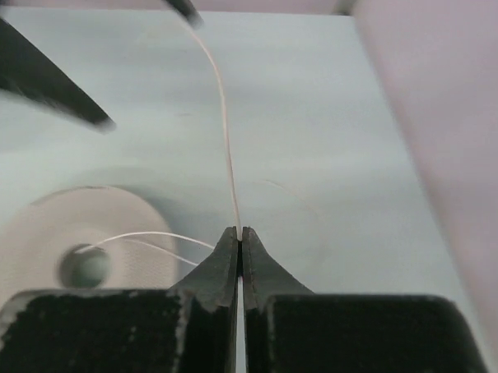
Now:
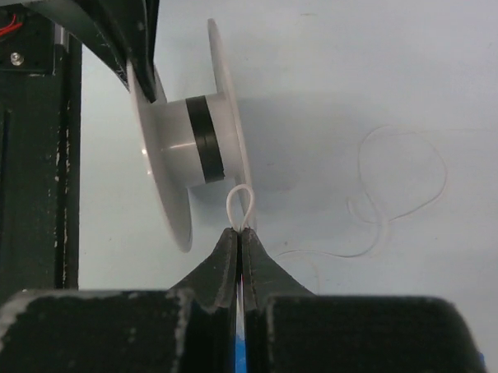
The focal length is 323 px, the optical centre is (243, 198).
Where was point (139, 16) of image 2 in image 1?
moved
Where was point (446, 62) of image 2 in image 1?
[320, 145]
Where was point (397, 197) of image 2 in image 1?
hidden
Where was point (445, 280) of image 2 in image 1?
hidden
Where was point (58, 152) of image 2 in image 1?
out of view
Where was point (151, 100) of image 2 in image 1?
moved
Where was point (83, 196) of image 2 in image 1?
out of view
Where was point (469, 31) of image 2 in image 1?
[338, 117]
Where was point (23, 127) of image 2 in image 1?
out of view
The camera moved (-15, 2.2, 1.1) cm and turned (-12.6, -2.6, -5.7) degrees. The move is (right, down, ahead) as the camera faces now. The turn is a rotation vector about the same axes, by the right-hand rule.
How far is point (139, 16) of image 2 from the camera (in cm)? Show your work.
Same point in image 1: it moved, so can't triangulate
Depth ~ 18.6 cm
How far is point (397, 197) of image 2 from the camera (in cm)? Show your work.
Same point in image 1: hidden, so can't triangulate
Depth ~ 44.6 cm
